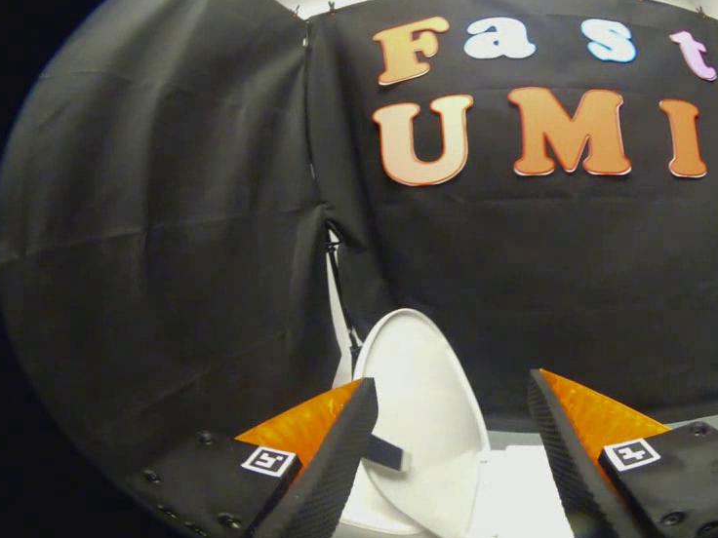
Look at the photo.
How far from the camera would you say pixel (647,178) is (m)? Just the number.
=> 0.661
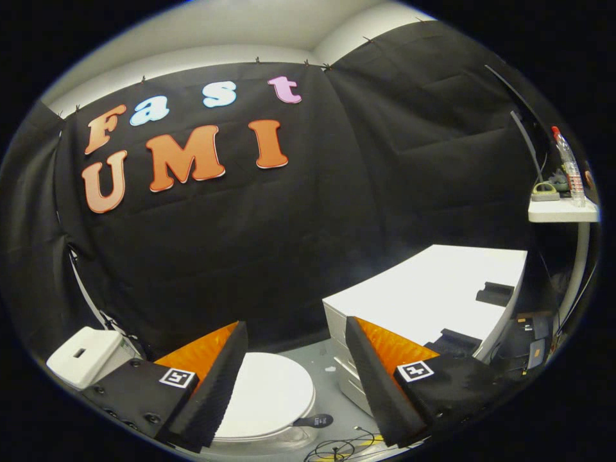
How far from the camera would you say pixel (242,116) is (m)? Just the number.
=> 0.967
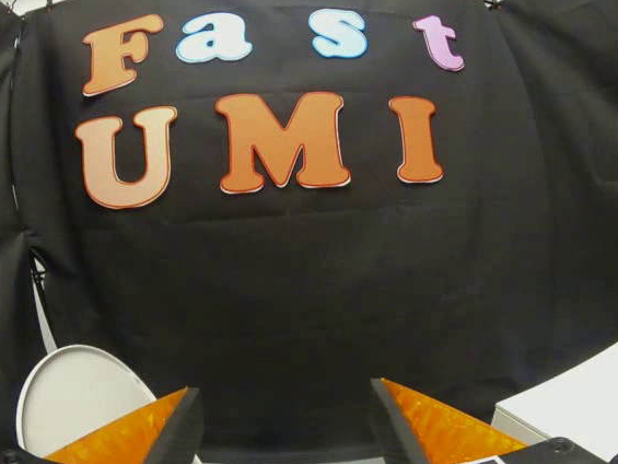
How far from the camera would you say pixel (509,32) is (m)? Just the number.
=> 1.180
